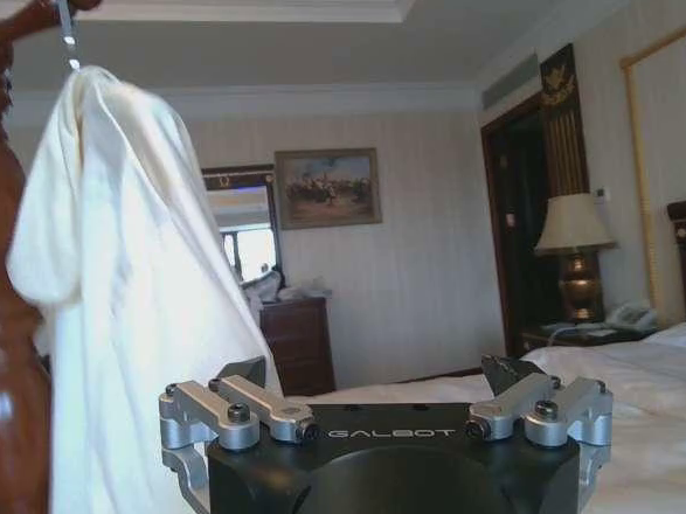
Question: How much further from the lens than the spot at (28, 78) is the spot at (461, 92)?
Answer: The extra depth of the spot at (461, 92) over the spot at (28, 78) is 96 centimeters.

Question: Let me know the depth of the spot at (202, 61).
Answer: Seen from the camera, the spot at (202, 61) lies at a depth of 306 centimeters.

Question: From the camera's point of view, which is nearer: the spot at (390, 251) or the spot at (555, 166)?
Answer: In the comparison between the spot at (390, 251) and the spot at (555, 166), the closer to the camera is the spot at (555, 166).

Question: distance from camera to the spot at (387, 346)?
Answer: In this image, the depth of the spot at (387, 346) is roughly 374 centimeters.

Question: Distance from the spot at (28, 78) to the spot at (461, 92)?
Answer: The real-world distance between the spot at (461, 92) and the spot at (28, 78) is approximately 323 centimeters.

Question: How far does the spot at (482, 36) lie from the point of view of this shot?
Answer: The spot at (482, 36) has a depth from the camera of 313 centimeters.

